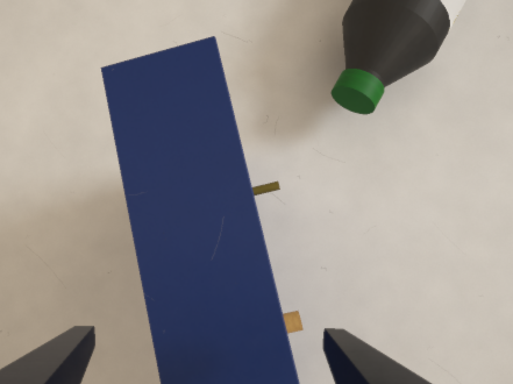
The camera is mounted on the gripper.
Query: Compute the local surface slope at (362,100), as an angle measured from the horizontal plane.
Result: about 89 degrees
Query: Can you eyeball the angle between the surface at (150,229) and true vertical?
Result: about 90 degrees
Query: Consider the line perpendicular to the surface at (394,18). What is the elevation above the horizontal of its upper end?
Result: about 59 degrees
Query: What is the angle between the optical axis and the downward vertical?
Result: about 13 degrees
